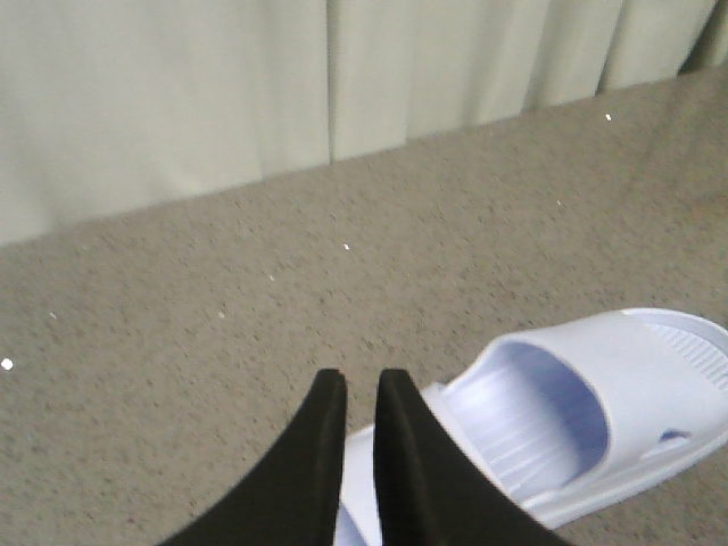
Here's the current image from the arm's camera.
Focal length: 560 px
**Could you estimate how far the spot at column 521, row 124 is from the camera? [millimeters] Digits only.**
659

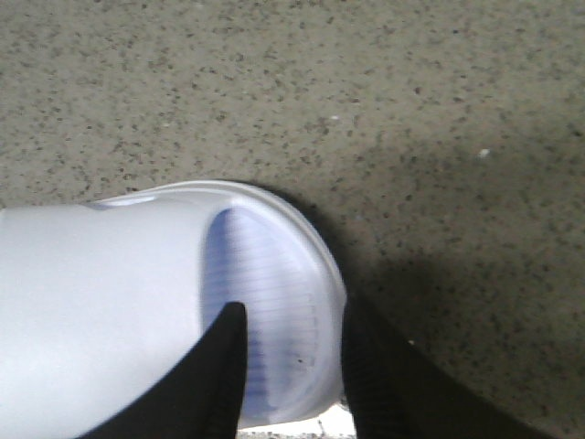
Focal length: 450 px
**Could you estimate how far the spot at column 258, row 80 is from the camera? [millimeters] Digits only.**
214

